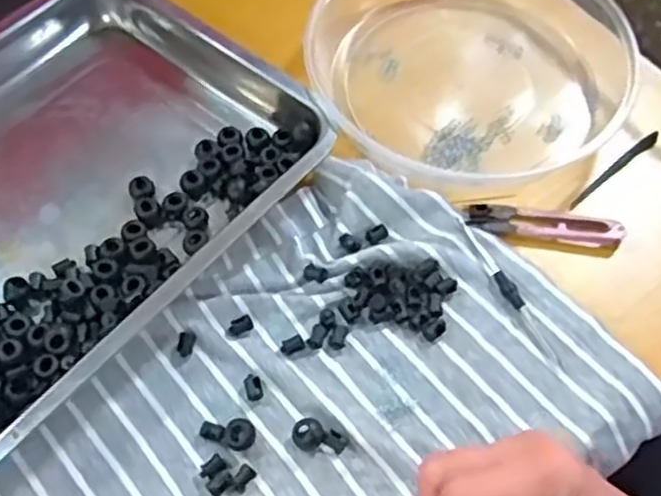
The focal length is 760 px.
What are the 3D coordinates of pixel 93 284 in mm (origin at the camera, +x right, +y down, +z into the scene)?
(-146, 22, 466)

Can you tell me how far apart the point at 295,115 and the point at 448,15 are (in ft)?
0.510

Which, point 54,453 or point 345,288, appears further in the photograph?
point 345,288

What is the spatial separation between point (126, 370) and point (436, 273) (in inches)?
7.81

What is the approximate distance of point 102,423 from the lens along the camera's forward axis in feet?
1.427

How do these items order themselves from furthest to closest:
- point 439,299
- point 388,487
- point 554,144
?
point 554,144
point 439,299
point 388,487

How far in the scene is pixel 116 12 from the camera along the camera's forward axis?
57.7 centimetres

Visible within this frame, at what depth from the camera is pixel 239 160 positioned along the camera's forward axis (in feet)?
1.680

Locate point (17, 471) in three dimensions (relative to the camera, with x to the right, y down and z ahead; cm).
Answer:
(-17.5, 12.5, 42.1)

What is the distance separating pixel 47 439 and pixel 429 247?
0.255 meters

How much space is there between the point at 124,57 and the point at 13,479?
0.313m

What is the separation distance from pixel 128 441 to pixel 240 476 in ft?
0.226

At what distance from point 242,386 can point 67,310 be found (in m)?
0.116

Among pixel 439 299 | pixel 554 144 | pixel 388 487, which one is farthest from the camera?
pixel 554 144

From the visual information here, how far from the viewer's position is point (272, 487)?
1.378ft

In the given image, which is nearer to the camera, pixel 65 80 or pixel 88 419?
pixel 88 419

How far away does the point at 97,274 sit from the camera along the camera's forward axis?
470 mm

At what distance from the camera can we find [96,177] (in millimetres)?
518

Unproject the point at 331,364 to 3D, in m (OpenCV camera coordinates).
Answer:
(0.001, 0.070, 0.455)

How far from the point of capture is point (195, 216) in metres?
0.497

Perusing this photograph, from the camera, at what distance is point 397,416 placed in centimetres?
44.0

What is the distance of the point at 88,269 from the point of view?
473 millimetres

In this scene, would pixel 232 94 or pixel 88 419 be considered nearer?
pixel 88 419
